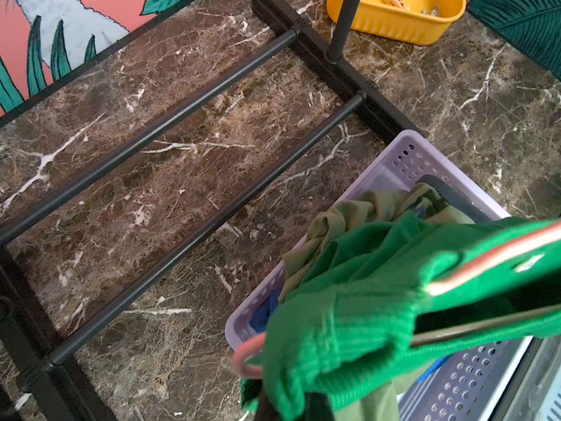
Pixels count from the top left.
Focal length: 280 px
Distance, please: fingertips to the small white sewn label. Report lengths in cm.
9.7cm

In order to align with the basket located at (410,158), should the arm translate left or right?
right

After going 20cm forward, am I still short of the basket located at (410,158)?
yes

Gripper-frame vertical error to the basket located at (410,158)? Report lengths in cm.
3.7cm down

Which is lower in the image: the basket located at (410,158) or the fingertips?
the fingertips

